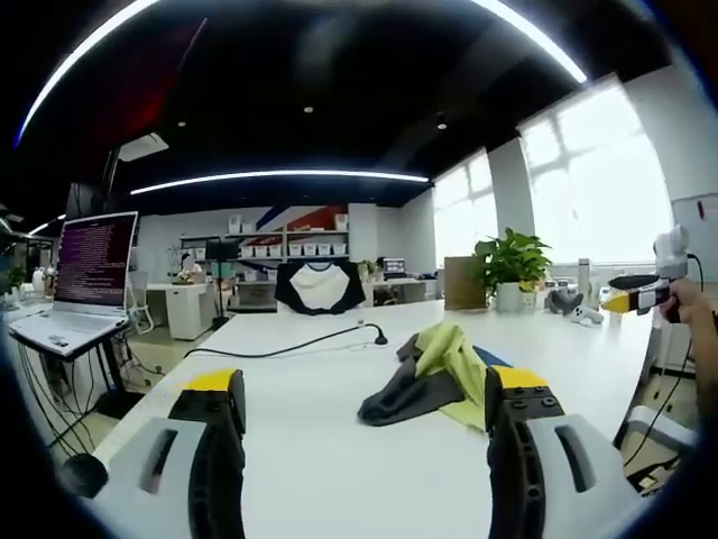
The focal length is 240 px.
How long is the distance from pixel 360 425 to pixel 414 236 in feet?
17.310

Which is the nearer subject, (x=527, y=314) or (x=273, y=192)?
(x=527, y=314)

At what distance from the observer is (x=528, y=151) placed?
2.138m

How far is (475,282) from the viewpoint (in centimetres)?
104.0

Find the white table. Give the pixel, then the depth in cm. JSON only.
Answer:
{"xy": [325, 438], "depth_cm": 23.9}

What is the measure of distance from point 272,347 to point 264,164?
3.623m

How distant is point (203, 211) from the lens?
4662mm

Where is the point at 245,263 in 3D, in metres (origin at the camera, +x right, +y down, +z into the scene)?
(-2.763, -0.070, 4.836)

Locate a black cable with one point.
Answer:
[293, 349]

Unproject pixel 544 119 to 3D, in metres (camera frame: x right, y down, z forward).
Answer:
(2.078, -1.717, 1.755)

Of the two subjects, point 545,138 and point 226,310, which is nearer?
point 545,138

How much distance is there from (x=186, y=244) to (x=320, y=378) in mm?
5981

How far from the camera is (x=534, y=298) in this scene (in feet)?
2.665

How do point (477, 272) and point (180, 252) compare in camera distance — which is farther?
point (180, 252)

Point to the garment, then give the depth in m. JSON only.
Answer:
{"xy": [432, 371], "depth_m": 0.391}

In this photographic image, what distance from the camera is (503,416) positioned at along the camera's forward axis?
64 mm

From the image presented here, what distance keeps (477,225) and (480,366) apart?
3.464 metres

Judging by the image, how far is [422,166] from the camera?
3.967 meters

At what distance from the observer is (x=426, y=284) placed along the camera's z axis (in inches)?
134.57

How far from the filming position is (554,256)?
1.986m

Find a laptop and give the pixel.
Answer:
[79,286]
